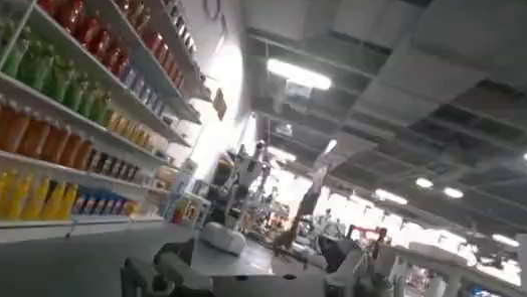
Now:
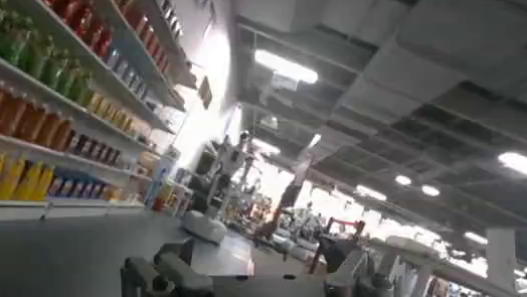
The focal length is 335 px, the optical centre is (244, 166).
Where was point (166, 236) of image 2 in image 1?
hidden
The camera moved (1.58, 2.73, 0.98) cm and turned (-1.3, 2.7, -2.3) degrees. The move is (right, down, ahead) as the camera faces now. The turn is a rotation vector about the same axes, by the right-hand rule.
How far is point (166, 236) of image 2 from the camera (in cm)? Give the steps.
Match in image 1: hidden, so can't triangulate
Estimated depth ≈ 288.6 cm
